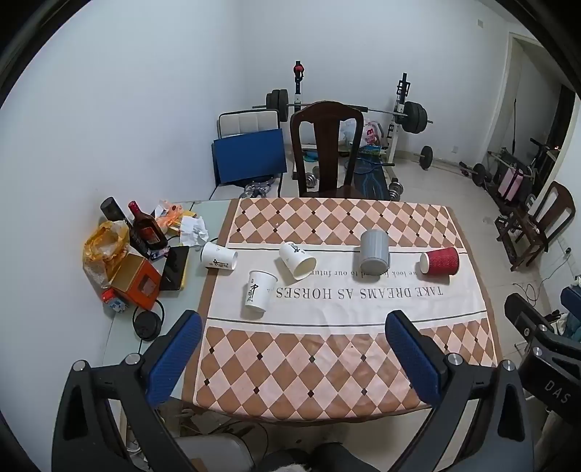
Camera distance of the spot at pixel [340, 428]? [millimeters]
846 mm.
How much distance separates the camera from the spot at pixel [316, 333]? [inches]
Estimated at 20.6 in.
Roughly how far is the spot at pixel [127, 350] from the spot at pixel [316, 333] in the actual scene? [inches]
I'd say 22.2 in.
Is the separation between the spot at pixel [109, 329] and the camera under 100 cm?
Yep
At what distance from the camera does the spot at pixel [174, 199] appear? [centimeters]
About 94.2 cm from the camera.
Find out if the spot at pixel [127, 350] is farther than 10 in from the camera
Yep
